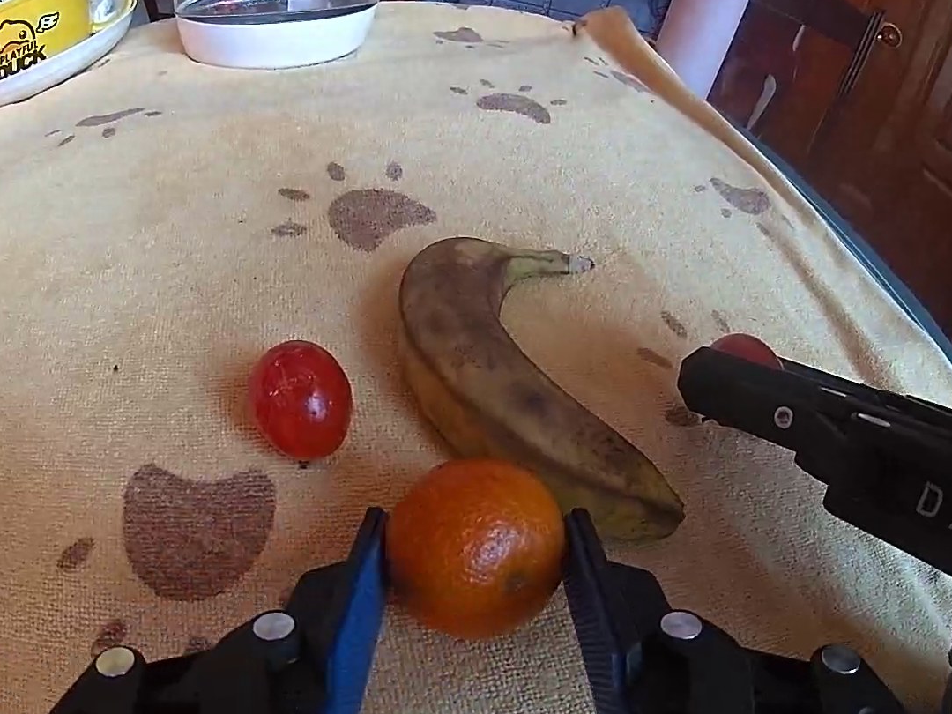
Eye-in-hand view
Measure the width of the small red tomato from the image. I need it in inches. Leave out the unit.
=> 1.0
Do you think the small red tomato or the yellow cloth is closer to the camera?
=> small red tomato
what is distance between the yellow cloth near x=127, y=271 and the small red tomato near x=301, y=400
I need it in inches. Leave out the unit.
=> 4.1
From the camera, how far is the banana? I need it in inches. Leave out the unit.
=> 5.2
